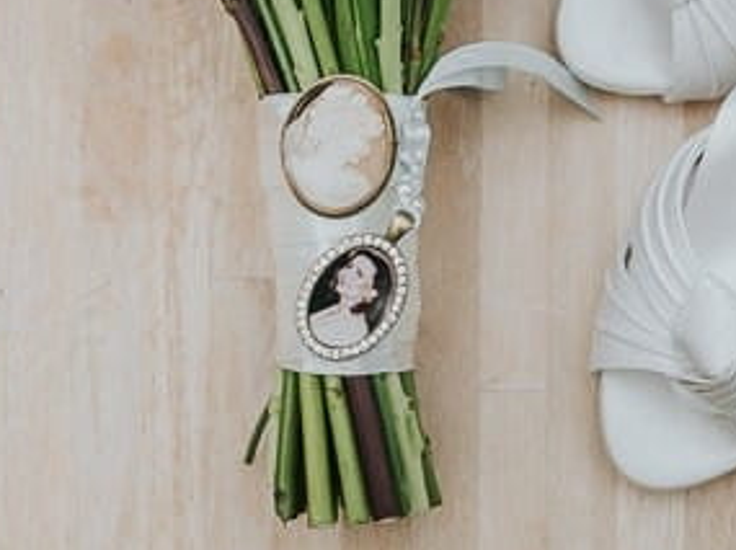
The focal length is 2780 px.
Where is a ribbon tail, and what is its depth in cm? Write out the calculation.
Pixel: (497, 73)
Edge pixels: (435, 65), (590, 94)
Size in the image = √((590 - 435)² + (94 - 65)²) = 158 px
Physical size ≈ 4.7 cm
Distance from the camera = focal length · physical size / size in the image = 2780 · 4.7 / 158 = 82.7 cm
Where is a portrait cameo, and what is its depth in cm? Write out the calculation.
Pixel: (339, 148)
Edge pixels: (329, 215), (349, 78)
Size in the image = √((349 - 329)² + (215 - 78)²) = 138 px
Physical size ≈ 4.0 cm
Distance from the camera = focal length · physical size / size in the image = 2780 · 4.0 / 138 = 80.6 cm
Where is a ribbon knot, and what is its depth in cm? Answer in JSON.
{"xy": [724, 347], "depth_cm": 81.7}
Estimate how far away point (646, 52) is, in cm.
85.3
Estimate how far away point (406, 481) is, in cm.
82.7
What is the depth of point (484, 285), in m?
0.862
